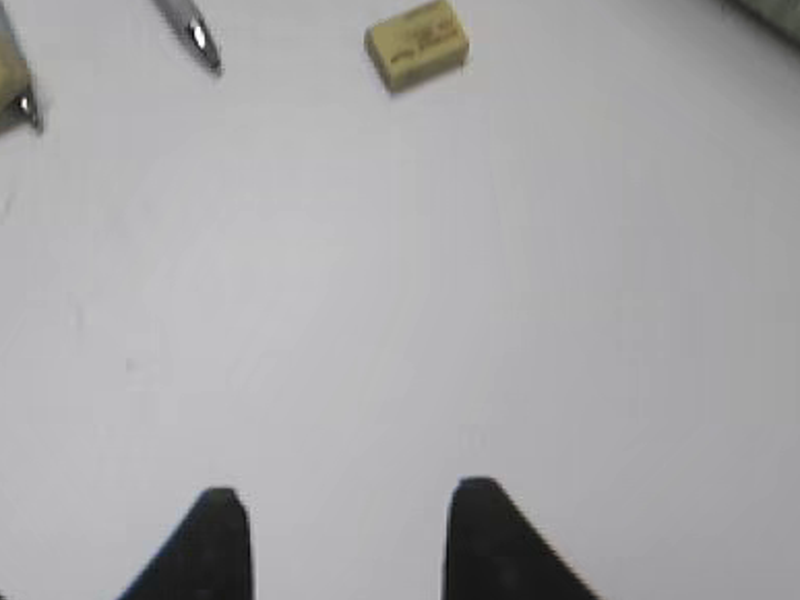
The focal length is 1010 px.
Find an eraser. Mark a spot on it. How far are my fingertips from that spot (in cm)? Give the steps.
Where the fingertips would meet: pixel (352, 566), depth ~ 12.1 cm
Eraser: pixel (418, 40), depth ~ 35.2 cm
Forward = object depth - fingertip depth = 35.2 - 12.1 = 23.1 cm
Right of the fingertips ~ 2.1 cm
Down from the fingertips ~ -13.4 cm
Straight-line distance = sqrt(forward**2 + right**2 + down**2) = sqrt(23.1**2 + 2.1**2 + (-13.4)**2) = 26.8 cm
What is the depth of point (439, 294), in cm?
34.3
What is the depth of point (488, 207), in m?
0.35
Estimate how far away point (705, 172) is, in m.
0.36
